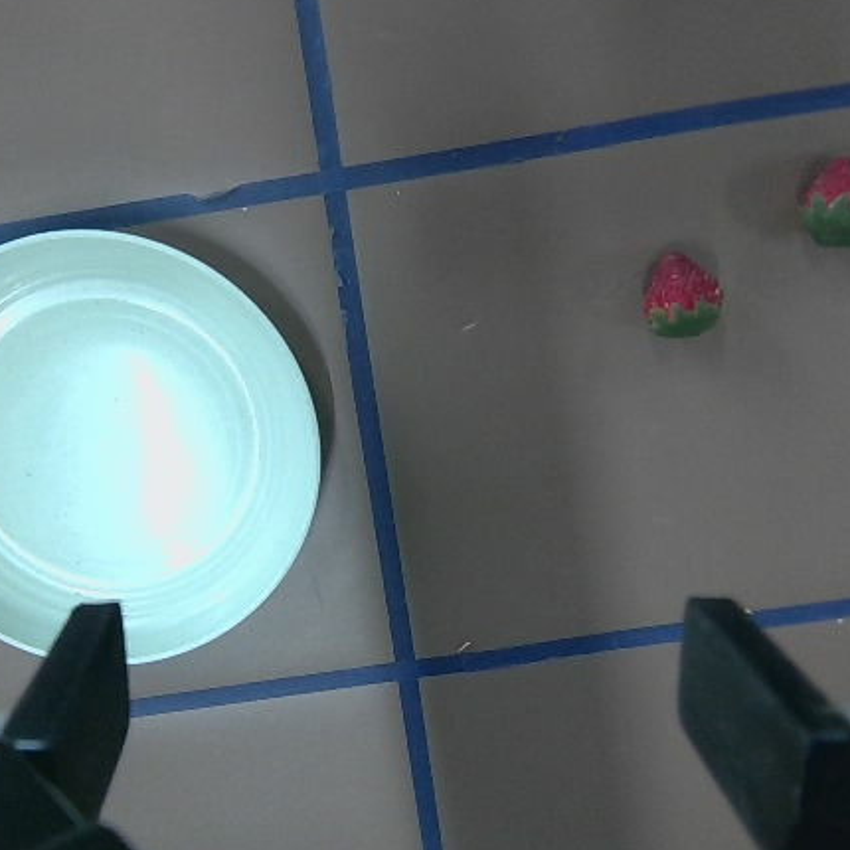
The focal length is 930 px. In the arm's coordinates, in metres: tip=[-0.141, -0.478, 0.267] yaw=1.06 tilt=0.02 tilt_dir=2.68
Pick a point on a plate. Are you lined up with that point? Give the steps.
Plate: pixel (93, 418)
Spot straight below the gripper: (375, 368)
Gap right in the image ≈ -0.129 m
Gap up in the image ≈ -0.021 m
Image right, in the arm's axes = (cos(yaw), sin(yaw)) = (cos(1.06), sin(1.06)) = (0.489, 0.872)
Image up, in the arm's axes = (-sin(yaw), cos(yaw)) = (-0.872, 0.489)
Move = gap right × image right + gap up × image up = -0.129 × (0.489, 0.872) + (-0.021) × (-0.872, 0.489) = (-0.045, -0.123) m
New position = tip + move = (-0.141, -0.478) + (-0.045, -0.123) = (-0.186, -0.601) m
Distance to move = √((-0.045)² + (-0.123)²) = 0.131 m
Lined up (within 0.02 m)? 0.131 ≥ 0.02, so no
